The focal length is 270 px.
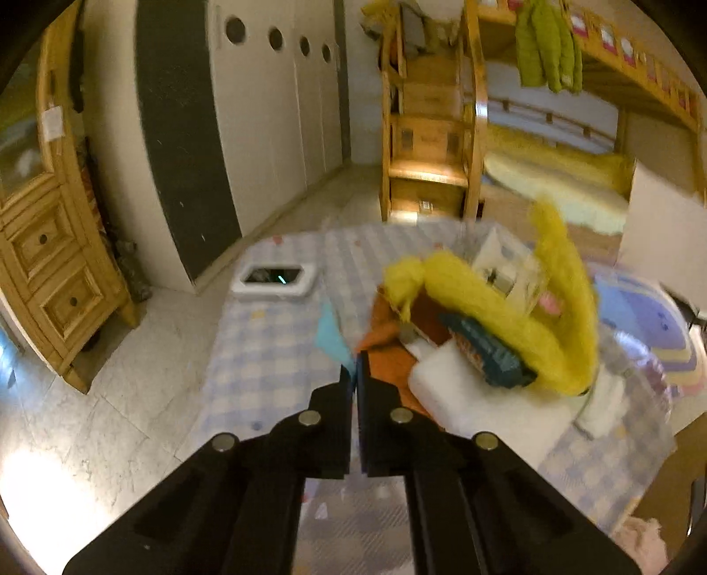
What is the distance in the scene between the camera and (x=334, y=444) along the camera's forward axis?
7.0 centimetres

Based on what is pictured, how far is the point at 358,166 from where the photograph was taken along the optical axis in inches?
93.56

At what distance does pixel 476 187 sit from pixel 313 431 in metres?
1.341

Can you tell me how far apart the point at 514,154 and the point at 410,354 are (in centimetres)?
203.9

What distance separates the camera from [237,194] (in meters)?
1.107

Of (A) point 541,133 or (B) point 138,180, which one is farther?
(A) point 541,133

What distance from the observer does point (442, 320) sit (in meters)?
0.173

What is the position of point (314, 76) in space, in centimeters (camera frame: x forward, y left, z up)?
(143.3, 26.6, 156.6)

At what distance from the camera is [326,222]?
1.424 metres

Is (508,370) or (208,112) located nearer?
(508,370)

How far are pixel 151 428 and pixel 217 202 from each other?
0.895m

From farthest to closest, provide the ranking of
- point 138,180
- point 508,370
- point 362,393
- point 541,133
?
point 541,133 > point 138,180 > point 508,370 > point 362,393

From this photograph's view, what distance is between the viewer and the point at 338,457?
0.065 metres

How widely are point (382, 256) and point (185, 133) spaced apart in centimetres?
92.2

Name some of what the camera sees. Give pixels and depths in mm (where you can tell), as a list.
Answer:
- desk (269, 354): 235 mm
- blue wrapper (332, 337)

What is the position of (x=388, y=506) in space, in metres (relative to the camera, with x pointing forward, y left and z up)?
(0.133, -0.022, -0.129)

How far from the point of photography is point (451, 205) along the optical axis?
1353 mm

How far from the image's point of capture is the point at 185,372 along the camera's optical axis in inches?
28.00
